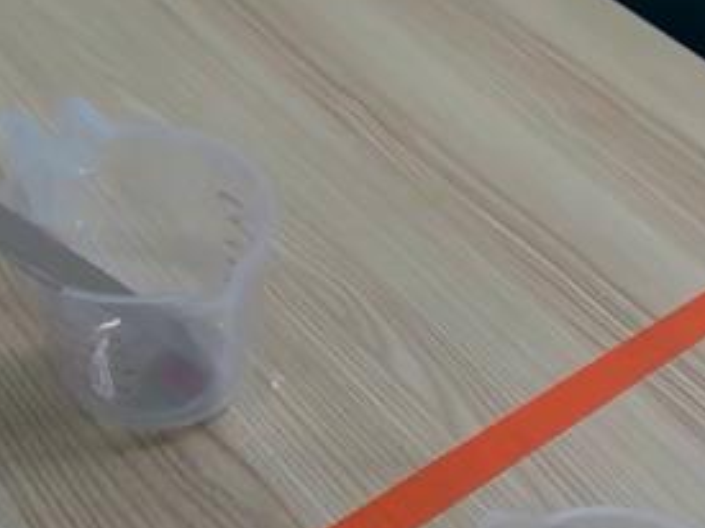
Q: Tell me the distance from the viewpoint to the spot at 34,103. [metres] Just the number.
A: 0.535
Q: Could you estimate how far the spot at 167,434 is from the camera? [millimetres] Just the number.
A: 394
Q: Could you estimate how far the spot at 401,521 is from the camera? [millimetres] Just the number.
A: 371
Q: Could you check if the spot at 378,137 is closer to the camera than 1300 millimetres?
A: yes
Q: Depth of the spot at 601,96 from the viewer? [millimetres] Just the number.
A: 584
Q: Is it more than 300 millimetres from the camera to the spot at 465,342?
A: yes
